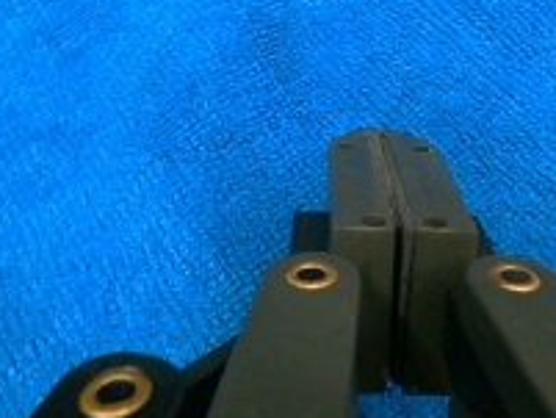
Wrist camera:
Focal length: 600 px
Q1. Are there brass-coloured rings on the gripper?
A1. Yes, there are.

Q2. Estimate how far from the lens point (17, 366) is. Measure in centimetres.
A2. About 12 cm.

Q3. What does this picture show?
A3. It shows a dark two-fingered gripper over a bright blue, towel-like cloth.

Q4. Using depth, how far is the towel at (159, 37) from point (23, 369) (centimetres)?
A4. The distance is about 9 cm.

Q5. what depth is the towel at (159, 37) at
Measure in centimetres.
A5. Roughly 16 cm from the viewpoint.

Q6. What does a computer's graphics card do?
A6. It produces the images that are shown on the screen.

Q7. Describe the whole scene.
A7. A dark robot gripper reaches in from the bottom of the photo, with its two fingers together or nearly so. Its linkages have round brass-coloured rings at the joints. Behind it, a bright blue textured cloth fills the rest of the view.

